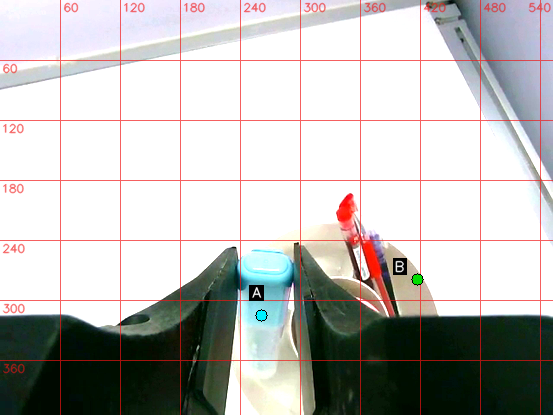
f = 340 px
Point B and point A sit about 0.139 m from each other.
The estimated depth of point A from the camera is 0.149 m.
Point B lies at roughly 0.240 m from the camera.
